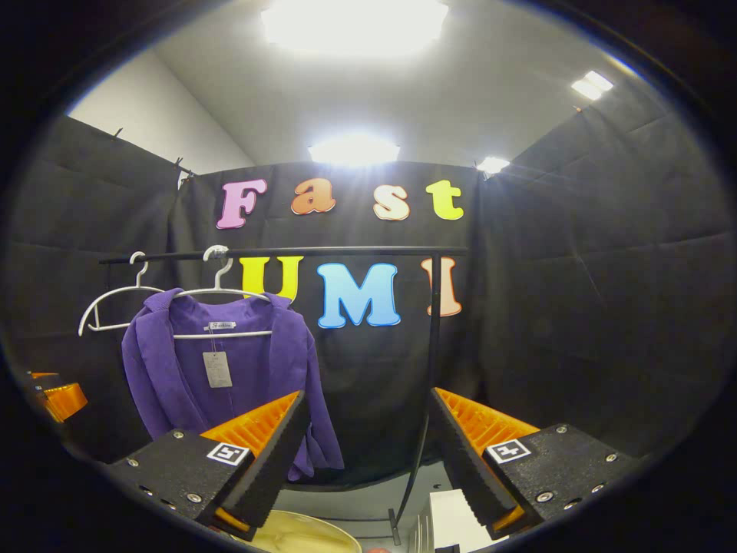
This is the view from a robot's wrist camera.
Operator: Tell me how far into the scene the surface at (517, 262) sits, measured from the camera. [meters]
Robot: About 0.921 meters
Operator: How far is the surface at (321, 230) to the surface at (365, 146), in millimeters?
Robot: About 1815 millimeters
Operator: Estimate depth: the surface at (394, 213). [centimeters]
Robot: About 130.3 centimeters
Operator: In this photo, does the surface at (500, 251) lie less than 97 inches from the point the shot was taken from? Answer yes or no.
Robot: Yes
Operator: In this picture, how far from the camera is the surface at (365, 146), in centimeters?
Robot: About 242.8 centimeters
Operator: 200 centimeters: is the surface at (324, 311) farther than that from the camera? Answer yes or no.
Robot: No
